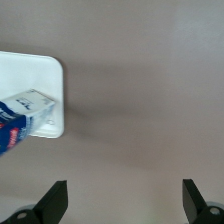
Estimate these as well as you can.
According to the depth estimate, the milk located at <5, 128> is 35 centimeters from the camera.
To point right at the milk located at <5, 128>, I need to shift 23 centimeters left and 1 centimeter up.
